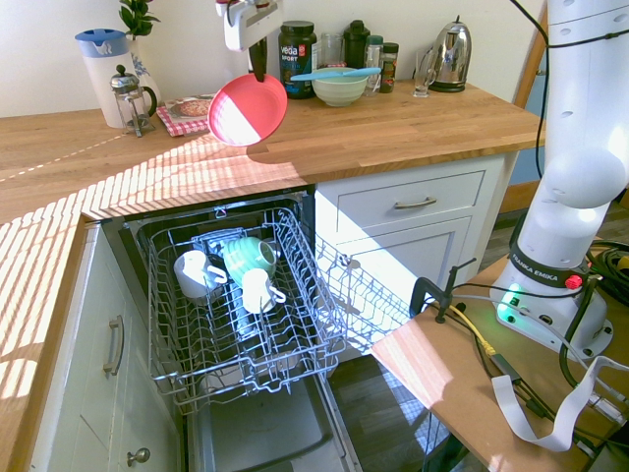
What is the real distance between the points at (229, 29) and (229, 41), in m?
0.023
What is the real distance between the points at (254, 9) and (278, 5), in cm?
10.6
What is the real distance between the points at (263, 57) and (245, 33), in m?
0.107
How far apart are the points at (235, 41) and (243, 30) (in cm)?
2.7
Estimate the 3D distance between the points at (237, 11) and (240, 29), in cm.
3.2
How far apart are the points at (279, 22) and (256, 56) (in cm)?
10.4
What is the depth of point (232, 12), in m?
0.730
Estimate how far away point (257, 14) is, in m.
0.786
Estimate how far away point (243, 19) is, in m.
0.744
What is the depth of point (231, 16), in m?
0.731
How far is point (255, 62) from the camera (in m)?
0.865
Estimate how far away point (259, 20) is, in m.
0.799
